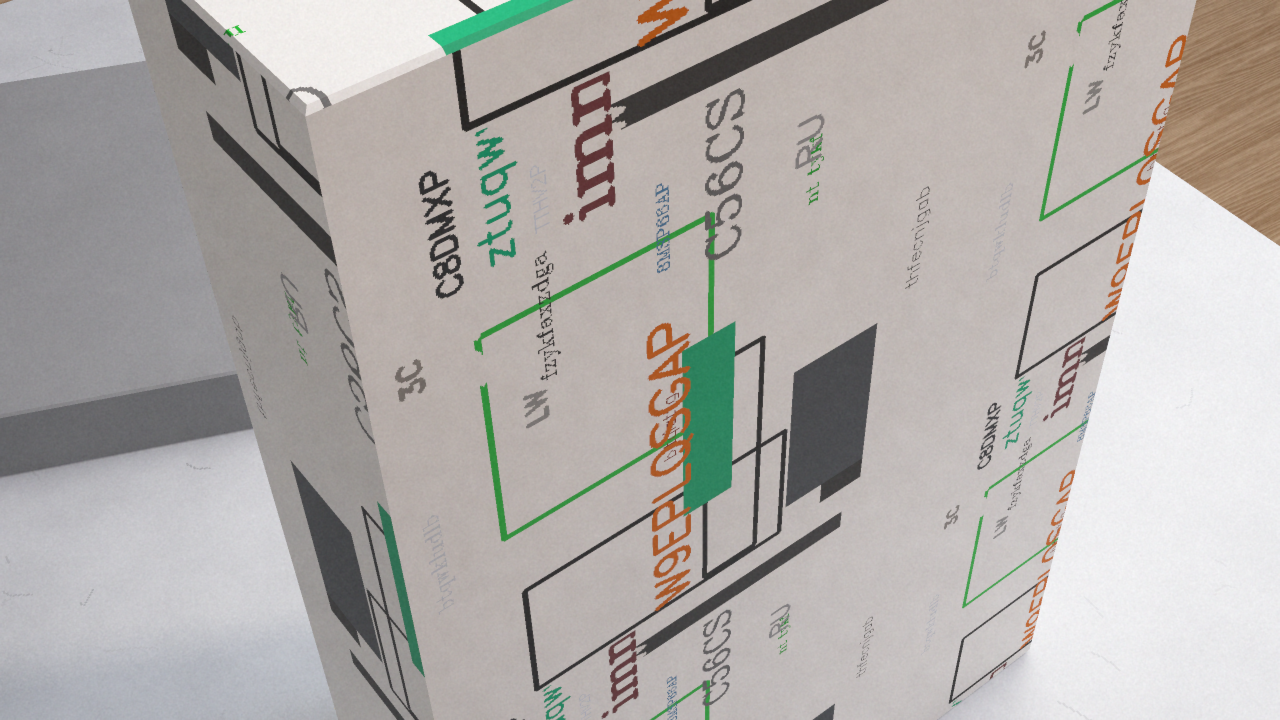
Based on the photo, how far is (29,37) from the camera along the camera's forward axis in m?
0.654

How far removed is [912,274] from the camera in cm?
27.7

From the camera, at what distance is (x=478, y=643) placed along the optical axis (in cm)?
25.7

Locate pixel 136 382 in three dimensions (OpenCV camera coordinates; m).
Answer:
(-0.151, 0.007, 0.475)

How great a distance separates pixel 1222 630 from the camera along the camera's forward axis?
43.3cm

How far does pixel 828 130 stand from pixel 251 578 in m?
0.274

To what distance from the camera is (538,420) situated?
0.233m

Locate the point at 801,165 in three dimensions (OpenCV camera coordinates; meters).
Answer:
(0.024, -0.029, 0.239)

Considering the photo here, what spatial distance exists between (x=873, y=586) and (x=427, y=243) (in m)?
0.174

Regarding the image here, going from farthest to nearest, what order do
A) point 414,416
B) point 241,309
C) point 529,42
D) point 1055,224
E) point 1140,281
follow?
1. point 1140,281
2. point 1055,224
3. point 241,309
4. point 414,416
5. point 529,42

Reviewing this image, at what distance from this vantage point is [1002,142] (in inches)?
10.68

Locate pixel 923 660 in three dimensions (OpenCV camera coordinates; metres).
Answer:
(0.069, 0.073, 0.384)

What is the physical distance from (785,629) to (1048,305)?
0.278 feet

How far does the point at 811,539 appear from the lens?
311 millimetres

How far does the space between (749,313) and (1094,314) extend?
113 millimetres

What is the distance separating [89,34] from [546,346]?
0.499 m

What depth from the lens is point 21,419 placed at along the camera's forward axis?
0.469m

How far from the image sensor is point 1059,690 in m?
0.420

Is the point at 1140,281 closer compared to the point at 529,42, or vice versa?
the point at 529,42

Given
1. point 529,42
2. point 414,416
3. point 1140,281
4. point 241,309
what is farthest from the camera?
point 1140,281

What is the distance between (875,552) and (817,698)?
0.044 m

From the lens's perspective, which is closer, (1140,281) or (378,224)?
(378,224)
